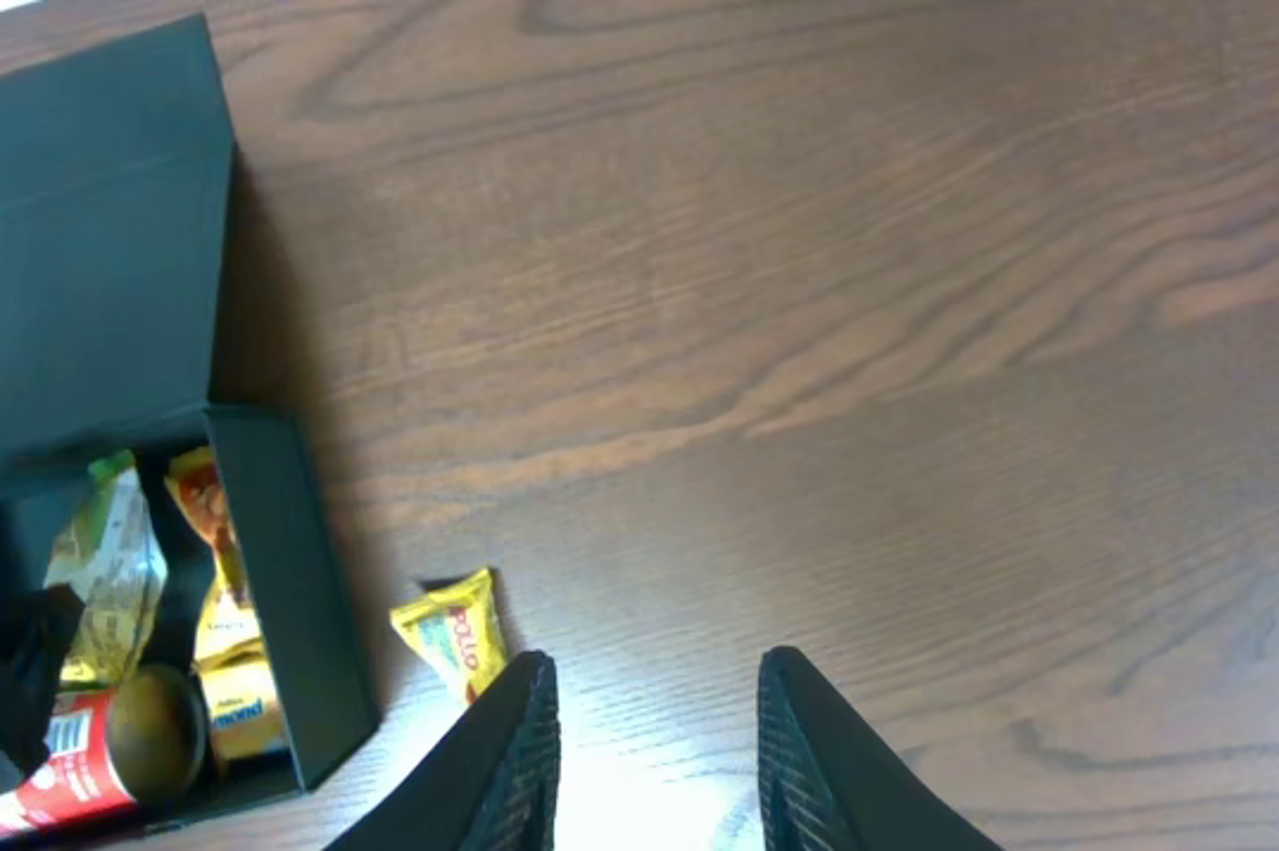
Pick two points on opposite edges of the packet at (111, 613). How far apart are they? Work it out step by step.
True size ≈ 9.1 cm
Edges: (90, 497), (123, 677)
Size in the image = √((123 - 90)² + (677 - 497)²) = 183 px
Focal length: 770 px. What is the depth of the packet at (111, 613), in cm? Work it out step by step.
Distance = focal length × true size / size in the image = 770 × 9.1 / 183 = 38.3 cm
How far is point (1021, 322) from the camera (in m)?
0.410
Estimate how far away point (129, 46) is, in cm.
44.2
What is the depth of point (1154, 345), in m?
0.406
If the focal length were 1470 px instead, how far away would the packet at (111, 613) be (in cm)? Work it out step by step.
Distance = focal length × true size / size in the image = 1470 × 9.1 / 183 = 73.1 cm
